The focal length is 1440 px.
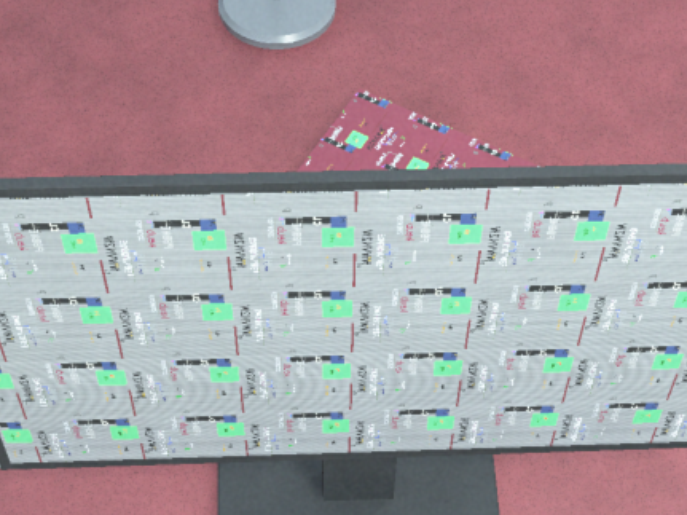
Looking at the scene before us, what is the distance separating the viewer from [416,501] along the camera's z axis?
44.24 inches

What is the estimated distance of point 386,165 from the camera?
4.326ft

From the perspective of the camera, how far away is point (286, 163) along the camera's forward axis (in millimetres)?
1336

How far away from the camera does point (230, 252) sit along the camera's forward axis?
83.7cm

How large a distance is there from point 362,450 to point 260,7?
55.6 centimetres

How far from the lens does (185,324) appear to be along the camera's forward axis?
0.896 meters

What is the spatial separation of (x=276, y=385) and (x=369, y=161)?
406mm

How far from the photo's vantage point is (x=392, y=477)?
1.096 m

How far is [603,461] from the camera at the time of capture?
1.157 meters

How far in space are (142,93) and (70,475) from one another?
408 millimetres

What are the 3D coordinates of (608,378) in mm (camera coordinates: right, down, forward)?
(179, 82, 970)

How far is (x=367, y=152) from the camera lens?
1.327 metres

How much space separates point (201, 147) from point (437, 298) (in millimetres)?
515

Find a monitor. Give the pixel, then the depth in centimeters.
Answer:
(357, 342), 92.0 centimeters

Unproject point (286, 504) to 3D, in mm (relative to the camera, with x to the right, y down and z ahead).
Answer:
(-45, 193, 1121)
